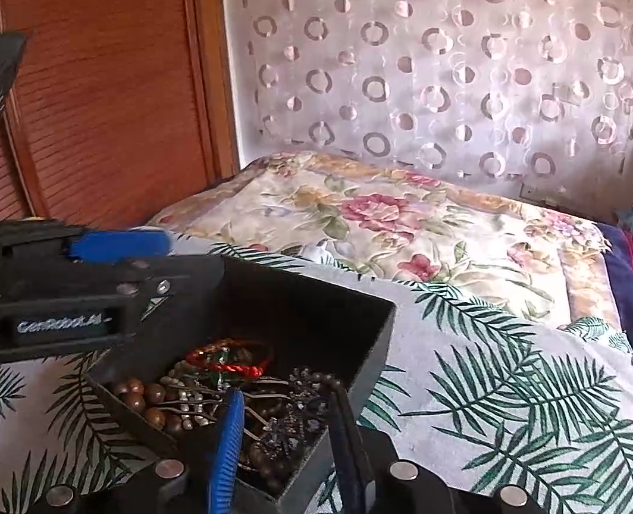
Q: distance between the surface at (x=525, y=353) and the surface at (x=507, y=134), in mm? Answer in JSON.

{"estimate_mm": 1818}

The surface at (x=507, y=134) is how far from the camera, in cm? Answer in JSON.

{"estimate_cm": 166.8}

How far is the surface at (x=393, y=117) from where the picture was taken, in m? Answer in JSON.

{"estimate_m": 1.884}

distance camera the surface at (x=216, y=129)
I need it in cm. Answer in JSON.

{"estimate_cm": 130.9}

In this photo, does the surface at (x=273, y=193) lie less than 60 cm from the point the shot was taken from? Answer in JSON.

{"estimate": false}

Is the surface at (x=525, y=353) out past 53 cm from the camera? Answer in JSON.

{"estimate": false}

